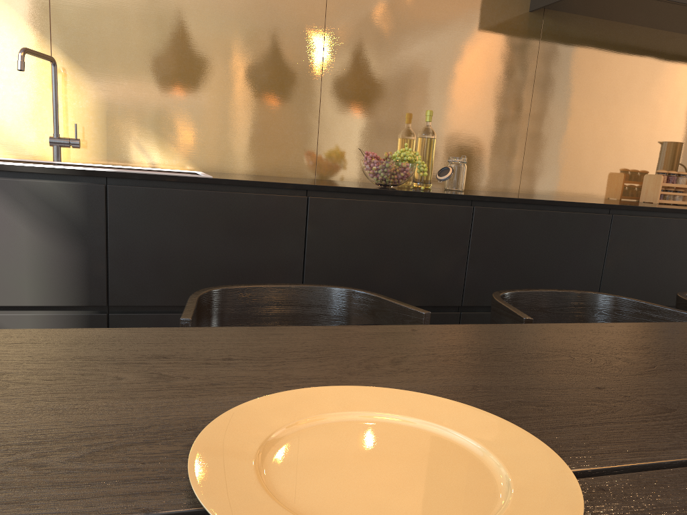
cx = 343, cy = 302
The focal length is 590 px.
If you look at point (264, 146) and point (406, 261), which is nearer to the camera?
point (406, 261)

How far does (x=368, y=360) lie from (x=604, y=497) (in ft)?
1.32

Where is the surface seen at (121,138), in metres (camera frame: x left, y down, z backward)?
(0.90, -0.66, -2.41)

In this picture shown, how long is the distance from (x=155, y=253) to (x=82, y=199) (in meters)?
0.26

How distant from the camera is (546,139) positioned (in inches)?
118

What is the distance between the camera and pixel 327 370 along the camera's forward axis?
0.83 meters

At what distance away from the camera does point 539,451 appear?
1.96 feet

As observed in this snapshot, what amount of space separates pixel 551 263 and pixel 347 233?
0.86 metres

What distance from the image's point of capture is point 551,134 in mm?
2998

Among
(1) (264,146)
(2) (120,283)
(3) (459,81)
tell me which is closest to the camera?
(2) (120,283)

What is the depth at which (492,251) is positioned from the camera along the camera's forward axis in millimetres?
2248

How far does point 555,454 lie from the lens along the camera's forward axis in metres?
0.59

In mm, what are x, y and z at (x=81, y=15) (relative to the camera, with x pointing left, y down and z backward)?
(1001, -1098, -2268)

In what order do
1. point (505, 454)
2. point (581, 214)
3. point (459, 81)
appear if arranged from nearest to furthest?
1. point (505, 454)
2. point (581, 214)
3. point (459, 81)

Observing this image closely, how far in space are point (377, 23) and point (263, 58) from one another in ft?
1.75

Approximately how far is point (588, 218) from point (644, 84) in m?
1.25

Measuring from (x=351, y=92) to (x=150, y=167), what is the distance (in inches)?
36.9

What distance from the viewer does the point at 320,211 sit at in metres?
2.01

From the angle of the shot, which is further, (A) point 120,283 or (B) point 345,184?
(B) point 345,184

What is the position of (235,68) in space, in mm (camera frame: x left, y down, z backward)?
(453, -975, -2478)

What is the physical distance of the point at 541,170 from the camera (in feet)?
9.94

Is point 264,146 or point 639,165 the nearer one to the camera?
point 264,146

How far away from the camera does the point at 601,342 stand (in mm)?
1083
